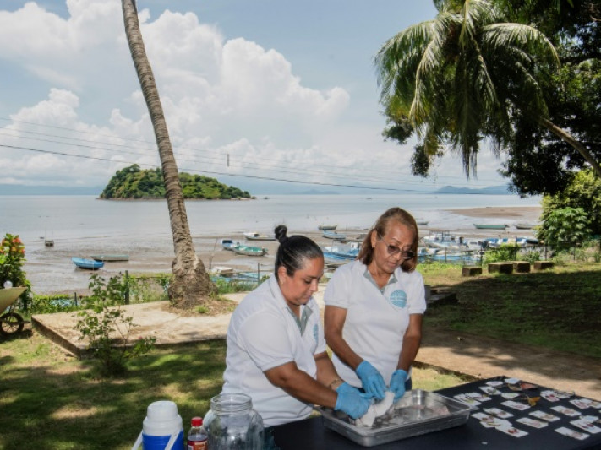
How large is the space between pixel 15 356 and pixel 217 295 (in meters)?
3.83

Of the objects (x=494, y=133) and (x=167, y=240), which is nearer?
(x=494, y=133)

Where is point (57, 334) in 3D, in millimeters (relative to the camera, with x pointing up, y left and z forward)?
(-1571, 3467, 8265)

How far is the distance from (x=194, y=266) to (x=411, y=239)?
24.4 feet

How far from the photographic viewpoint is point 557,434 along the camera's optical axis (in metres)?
2.64

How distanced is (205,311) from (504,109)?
12.0 meters

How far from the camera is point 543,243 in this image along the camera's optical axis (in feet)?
80.7

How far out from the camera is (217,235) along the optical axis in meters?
70.9

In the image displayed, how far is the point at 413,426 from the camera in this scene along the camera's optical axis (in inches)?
100

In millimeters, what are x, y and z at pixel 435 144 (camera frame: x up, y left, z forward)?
(2358, -3970, 17151)

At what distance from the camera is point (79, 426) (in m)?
4.92

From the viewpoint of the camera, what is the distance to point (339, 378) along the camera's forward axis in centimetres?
294

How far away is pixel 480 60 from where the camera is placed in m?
16.2

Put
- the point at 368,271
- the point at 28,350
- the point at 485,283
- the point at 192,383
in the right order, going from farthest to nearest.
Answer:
1. the point at 485,283
2. the point at 28,350
3. the point at 192,383
4. the point at 368,271

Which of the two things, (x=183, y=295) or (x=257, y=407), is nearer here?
(x=257, y=407)

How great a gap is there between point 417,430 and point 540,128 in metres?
19.2

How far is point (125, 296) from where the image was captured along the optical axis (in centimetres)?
1155

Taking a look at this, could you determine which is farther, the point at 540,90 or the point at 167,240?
the point at 167,240

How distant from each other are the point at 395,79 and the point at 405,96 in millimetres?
606

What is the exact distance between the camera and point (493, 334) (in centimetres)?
852

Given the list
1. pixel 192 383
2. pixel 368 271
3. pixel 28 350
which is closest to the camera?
pixel 368 271

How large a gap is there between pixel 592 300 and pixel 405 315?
9679 millimetres

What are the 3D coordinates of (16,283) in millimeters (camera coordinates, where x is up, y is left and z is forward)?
(-1013, 4929, 10026)
